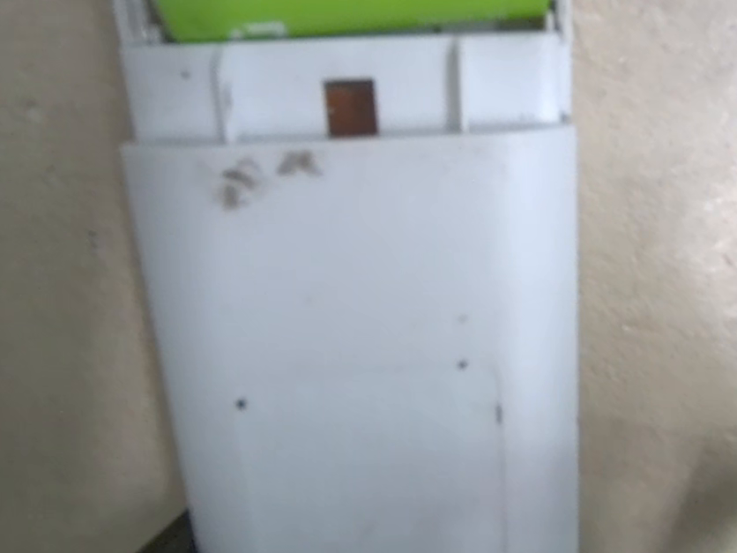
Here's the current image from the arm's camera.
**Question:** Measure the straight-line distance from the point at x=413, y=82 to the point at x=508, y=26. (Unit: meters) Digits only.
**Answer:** 0.013

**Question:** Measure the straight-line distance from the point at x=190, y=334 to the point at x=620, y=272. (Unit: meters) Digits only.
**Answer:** 0.059

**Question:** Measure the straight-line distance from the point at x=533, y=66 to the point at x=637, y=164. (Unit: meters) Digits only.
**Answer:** 0.026

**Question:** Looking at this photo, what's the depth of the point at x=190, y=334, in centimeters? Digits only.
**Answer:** 7.8

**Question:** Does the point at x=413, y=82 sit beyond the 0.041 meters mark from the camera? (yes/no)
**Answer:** yes

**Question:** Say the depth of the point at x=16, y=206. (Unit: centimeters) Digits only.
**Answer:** 9.6

